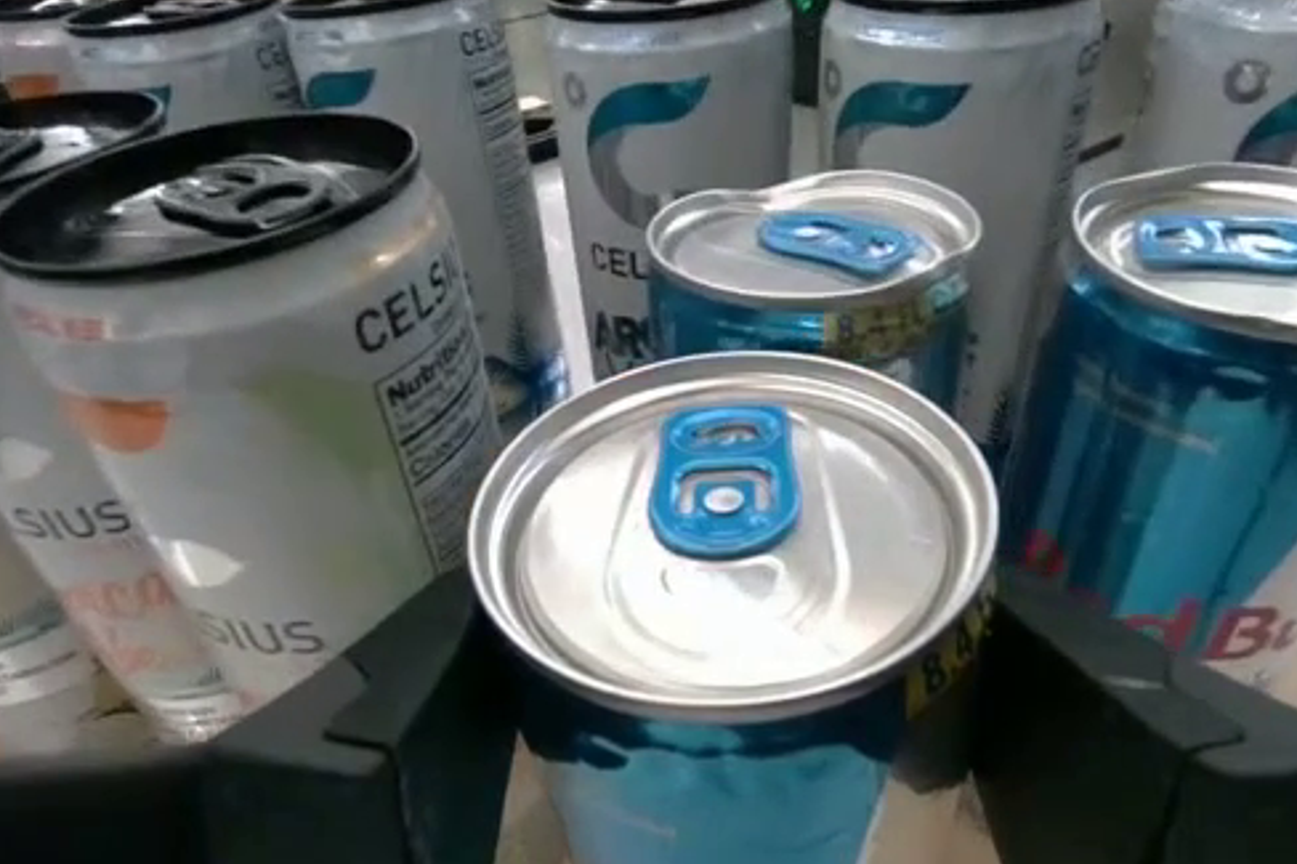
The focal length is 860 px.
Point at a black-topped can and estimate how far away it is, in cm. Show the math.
Position in the image: (179, 43)
Edges: (81, 76), (285, 40)
Span in pixels = sqrt((285 - 81)^2 + (76 - 40)^2) = 207 px
Actual span: about 5.1 cm
Depth = focal length * actual span / span in pixels = 860 * 5.1 / 207 = 21.2 cm
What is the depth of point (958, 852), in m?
0.186
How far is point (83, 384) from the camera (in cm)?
10.1
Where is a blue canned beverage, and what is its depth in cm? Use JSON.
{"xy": [1277, 309], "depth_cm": 11.4}
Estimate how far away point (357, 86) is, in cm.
21.5
